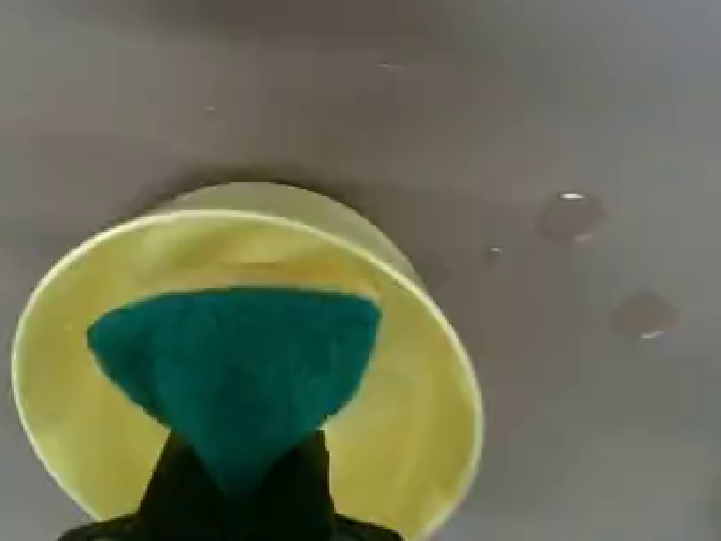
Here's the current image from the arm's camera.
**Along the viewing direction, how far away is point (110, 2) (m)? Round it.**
0.17 m

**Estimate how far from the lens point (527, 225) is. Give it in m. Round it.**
0.19 m

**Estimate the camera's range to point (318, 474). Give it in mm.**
126 mm

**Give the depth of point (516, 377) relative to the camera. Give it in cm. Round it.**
22 cm

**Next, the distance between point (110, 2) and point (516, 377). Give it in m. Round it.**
0.16 m

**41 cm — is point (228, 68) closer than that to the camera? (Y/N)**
Y

